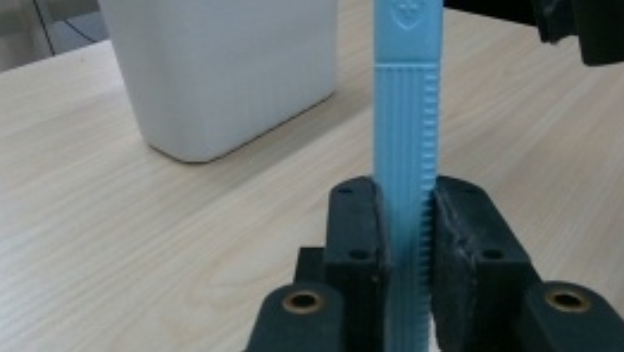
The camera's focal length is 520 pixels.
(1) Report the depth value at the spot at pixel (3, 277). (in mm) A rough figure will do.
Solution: 253 millimeters.
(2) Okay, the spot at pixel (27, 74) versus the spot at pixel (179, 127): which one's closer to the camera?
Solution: The spot at pixel (179, 127).
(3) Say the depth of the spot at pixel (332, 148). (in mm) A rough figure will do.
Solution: 333 millimeters.
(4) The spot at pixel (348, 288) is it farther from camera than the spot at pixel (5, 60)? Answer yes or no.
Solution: No.
